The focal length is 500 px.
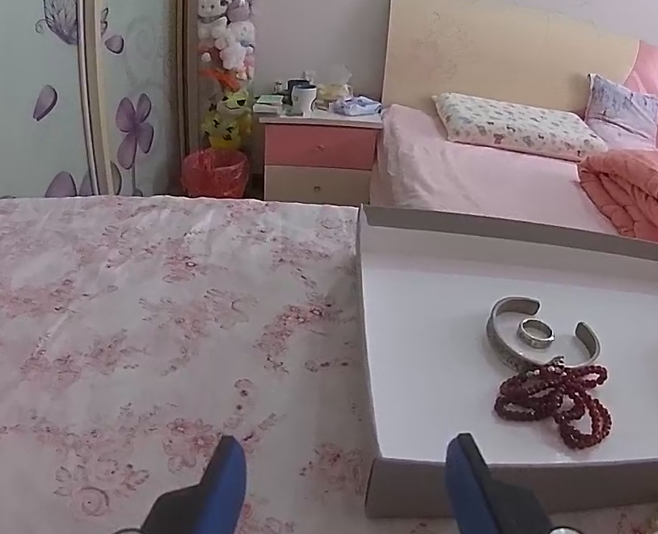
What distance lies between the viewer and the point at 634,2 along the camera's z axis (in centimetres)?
179.7

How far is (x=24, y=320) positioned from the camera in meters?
0.254

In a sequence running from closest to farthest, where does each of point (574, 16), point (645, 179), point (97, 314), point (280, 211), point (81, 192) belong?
point (97, 314), point (280, 211), point (645, 179), point (81, 192), point (574, 16)

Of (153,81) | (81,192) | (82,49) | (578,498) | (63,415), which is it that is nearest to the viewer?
(578,498)

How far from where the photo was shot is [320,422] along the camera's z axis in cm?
20.7

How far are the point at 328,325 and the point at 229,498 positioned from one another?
17.4 centimetres

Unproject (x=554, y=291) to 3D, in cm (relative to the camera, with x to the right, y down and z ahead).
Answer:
(15.2, 1.4, 31.1)

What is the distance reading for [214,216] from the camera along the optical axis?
0.382m

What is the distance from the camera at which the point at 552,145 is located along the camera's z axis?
167.4 cm

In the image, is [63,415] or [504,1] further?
[504,1]

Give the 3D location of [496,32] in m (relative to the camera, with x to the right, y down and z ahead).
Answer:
(0.705, -1.035, 1.899)

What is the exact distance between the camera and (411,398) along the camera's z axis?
0.220 metres

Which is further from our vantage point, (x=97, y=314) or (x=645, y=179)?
(x=645, y=179)

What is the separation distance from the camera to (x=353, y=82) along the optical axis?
2.104 m

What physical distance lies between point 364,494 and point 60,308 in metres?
0.209

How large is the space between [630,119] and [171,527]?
2380 mm

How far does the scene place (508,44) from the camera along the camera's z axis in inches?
75.52

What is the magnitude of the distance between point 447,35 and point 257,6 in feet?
2.680

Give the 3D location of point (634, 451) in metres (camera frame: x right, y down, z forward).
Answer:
(0.146, 0.084, 0.192)

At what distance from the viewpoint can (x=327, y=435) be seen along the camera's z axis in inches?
7.91

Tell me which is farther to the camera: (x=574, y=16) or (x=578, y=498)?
(x=574, y=16)

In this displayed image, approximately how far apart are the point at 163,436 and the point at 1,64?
1.089 metres

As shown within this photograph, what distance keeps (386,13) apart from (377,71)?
0.272 metres
